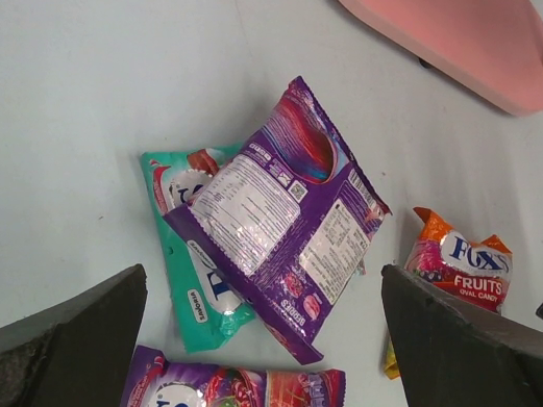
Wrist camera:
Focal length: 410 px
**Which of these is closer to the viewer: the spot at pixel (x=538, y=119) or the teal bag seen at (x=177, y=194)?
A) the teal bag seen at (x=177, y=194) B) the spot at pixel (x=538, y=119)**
A

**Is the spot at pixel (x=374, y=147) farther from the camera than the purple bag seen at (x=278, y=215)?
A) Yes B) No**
A

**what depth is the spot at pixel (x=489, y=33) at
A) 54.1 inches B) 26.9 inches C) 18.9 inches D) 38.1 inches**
C

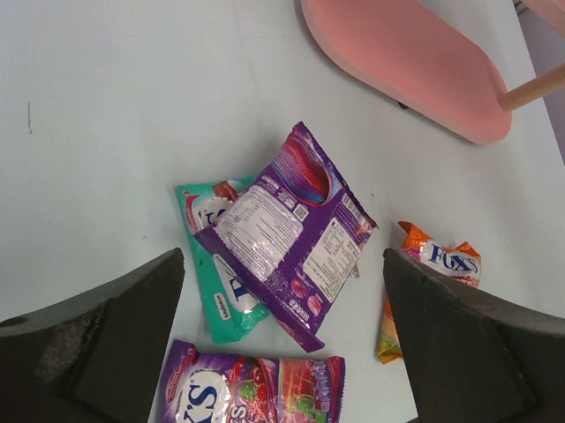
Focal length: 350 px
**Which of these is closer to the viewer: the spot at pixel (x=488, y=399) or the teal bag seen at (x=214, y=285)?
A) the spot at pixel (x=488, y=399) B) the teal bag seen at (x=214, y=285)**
A

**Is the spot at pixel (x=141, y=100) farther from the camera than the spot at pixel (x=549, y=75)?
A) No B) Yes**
A

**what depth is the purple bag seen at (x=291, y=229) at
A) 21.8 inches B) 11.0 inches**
B

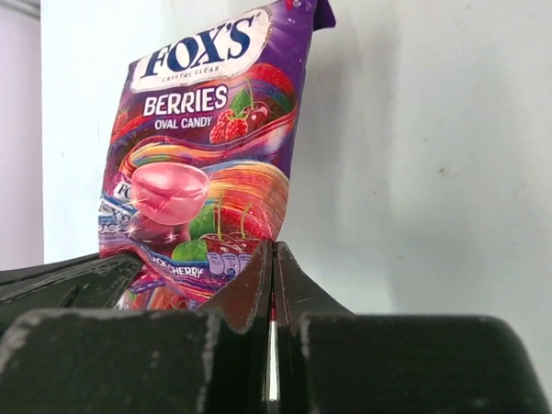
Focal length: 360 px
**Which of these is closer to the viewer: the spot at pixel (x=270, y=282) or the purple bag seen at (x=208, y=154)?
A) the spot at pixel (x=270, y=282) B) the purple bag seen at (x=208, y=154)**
A

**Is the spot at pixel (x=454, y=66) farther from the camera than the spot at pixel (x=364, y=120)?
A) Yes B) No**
B

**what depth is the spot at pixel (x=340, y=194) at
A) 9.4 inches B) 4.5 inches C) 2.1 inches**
A

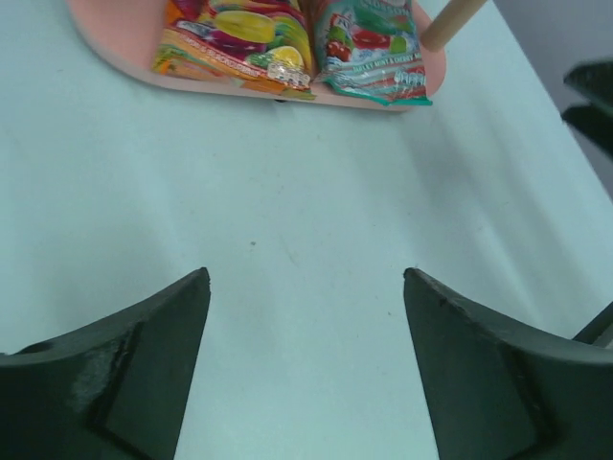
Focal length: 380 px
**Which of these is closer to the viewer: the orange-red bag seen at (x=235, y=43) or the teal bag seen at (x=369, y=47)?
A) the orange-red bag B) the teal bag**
A

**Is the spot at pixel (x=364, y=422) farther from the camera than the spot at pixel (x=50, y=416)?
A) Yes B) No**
A

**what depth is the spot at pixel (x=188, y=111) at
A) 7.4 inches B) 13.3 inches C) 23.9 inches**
B

